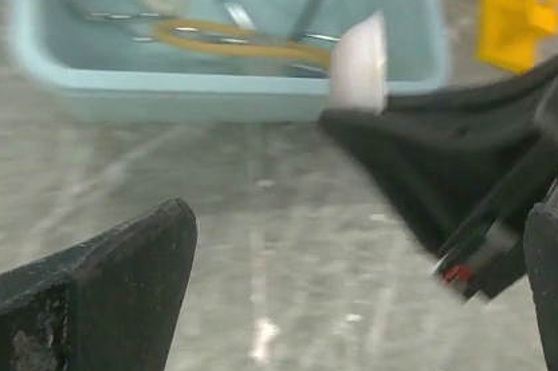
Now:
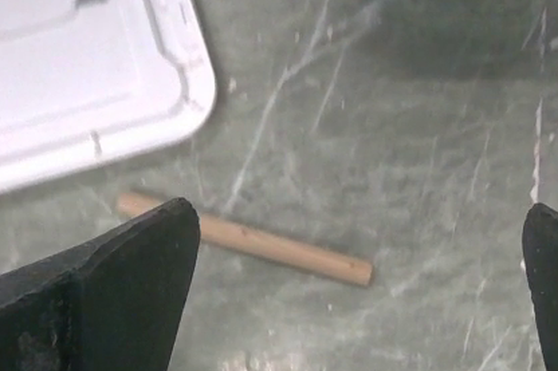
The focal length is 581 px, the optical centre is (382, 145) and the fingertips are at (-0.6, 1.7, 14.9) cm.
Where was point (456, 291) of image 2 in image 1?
out of view
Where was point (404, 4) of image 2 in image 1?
[145, 161]
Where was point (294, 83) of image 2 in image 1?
[50, 232]
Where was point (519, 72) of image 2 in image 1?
[239, 207]
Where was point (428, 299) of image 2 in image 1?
out of view
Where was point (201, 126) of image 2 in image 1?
out of view
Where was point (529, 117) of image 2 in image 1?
[248, 239]
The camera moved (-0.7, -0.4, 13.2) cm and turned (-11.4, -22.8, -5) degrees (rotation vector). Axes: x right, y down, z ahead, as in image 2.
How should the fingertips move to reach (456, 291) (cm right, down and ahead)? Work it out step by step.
Same point in image 1: out of view, so can't triangulate
Depth ≈ 35.6 cm
Right of the camera = (x − centre x) × depth ÷ focal length = (456 − 382) × 35.6 ÷ 581 = 4.5 cm
Down from the camera = (y − centre y) × depth ÷ focal length = (291 − 145) × 35.6 ÷ 581 = 8.9 cm
Offset = (right, down, depth) − fingertips = (4.5, 8.9, 35.6) − (-0.6, 1.7, 14.9) = (5.1, 7.2, 20.7) cm
Would closing now pinch that exact spot? no
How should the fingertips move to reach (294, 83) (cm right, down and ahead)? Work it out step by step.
Same point in image 1: (50, 232)
Lens distortion: small, but the parallax is too slight for a reliable depth
Depth ≈ 35.3 cm
Right of the camera = (x − centre x) × depth ÷ focal length = (294 − 382) × 35.3 ÷ 581 = -5.3 cm
Down from the camera = (y − centre y) × depth ÷ focal length = (83 − 145) × 35.3 ÷ 581 = -3.8 cm
Offset = (right, down, depth) − fingertips = (-5.3, -3.8, 35.3) − (-0.6, 1.7, 14.9) = (-4.7, -5.5, 20.4) cm
Would closing now pinch that exact spot? no
